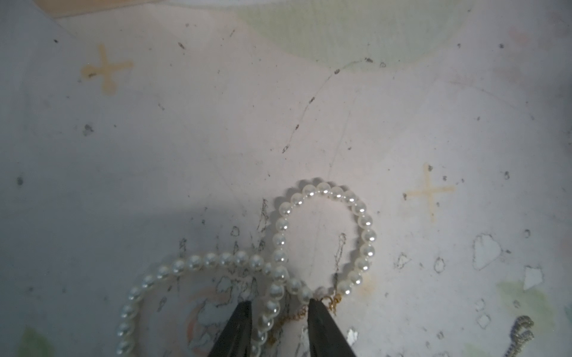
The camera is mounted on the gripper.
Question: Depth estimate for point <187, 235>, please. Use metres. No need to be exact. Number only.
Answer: 0.10

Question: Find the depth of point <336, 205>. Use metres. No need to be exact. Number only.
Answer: 0.11

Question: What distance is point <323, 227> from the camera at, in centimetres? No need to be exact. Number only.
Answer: 11

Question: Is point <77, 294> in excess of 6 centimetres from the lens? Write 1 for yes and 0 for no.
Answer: 1

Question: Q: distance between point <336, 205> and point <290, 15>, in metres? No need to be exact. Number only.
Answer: 0.10

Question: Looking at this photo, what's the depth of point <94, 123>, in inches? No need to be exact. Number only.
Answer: 4

